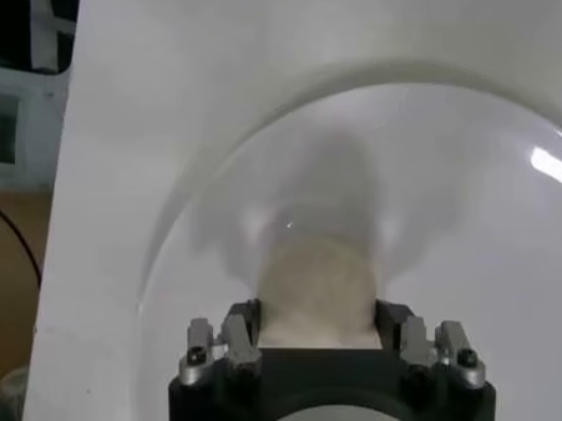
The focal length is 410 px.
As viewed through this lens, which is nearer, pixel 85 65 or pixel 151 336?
pixel 151 336

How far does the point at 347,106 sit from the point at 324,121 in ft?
0.049

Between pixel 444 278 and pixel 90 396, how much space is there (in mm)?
225

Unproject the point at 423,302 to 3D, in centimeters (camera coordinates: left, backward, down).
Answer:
(-8.7, -24.5, 5.6)

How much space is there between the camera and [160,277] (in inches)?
8.67

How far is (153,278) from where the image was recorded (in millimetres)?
219

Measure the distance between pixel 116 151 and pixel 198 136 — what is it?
1.96 inches

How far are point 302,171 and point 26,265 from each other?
3.289 ft

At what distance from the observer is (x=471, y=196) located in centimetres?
24.1

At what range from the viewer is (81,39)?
249 millimetres

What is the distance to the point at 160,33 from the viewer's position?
0.250m

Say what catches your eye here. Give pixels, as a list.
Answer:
- bun (317, 288)

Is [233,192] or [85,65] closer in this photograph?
[233,192]

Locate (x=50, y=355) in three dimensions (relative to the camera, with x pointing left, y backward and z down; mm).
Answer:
(136, -246, 86)

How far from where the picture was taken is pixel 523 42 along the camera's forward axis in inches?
9.97

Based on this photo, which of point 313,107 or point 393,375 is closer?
point 393,375

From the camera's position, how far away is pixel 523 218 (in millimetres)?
243

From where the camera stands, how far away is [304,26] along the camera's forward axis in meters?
0.251
